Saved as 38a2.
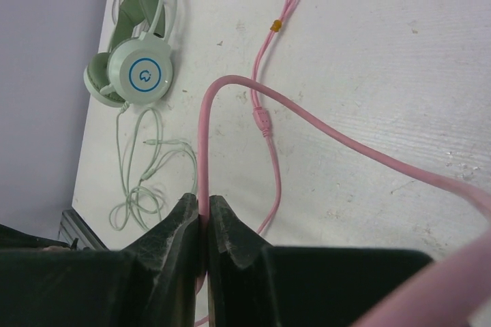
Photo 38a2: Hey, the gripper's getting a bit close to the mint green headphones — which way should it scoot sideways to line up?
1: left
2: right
1: left

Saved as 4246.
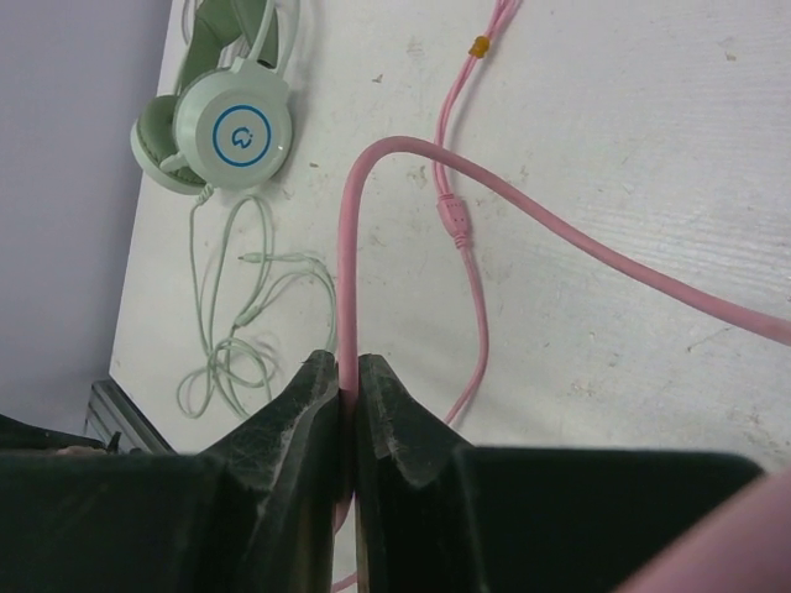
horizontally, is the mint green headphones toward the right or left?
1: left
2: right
1: left

